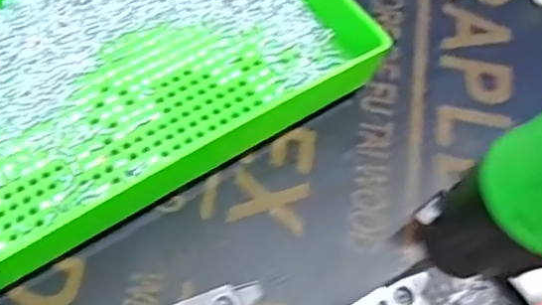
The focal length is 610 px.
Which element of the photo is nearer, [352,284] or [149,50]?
[352,284]

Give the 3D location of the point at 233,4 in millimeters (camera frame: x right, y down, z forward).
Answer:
(-22, -81, 340)

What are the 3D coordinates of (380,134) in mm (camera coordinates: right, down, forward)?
(55, -9, 336)

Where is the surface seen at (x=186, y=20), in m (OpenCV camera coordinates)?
(-0.048, -0.073, 0.336)

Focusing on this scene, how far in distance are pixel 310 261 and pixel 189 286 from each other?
0.059 metres

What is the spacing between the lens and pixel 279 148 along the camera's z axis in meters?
0.324

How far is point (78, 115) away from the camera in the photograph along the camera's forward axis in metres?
0.302

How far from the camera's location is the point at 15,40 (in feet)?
1.029

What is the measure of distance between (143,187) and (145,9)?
0.104 m

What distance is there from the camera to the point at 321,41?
342mm

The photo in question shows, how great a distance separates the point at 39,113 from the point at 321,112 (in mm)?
148

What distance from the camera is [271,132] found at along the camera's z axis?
0.322 meters

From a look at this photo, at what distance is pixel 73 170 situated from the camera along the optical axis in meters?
0.289

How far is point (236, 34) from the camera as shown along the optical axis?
1.106 feet

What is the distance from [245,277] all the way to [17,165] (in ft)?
0.409

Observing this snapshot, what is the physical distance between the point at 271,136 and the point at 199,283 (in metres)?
0.087

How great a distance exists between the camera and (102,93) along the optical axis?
0.311m

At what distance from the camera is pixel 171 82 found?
32.1 cm

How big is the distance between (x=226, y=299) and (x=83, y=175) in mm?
94
